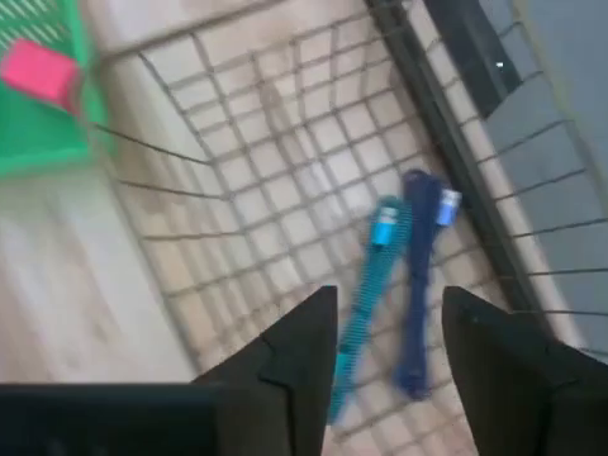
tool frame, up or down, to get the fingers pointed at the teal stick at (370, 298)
Down.
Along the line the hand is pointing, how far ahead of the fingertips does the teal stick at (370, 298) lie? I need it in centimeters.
Roughly 17.2 cm.
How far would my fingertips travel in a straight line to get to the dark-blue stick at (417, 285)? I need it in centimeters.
Roughly 20.9 cm.
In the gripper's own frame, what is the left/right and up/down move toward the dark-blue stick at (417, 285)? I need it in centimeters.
3.8 cm right and 9.3 cm down.
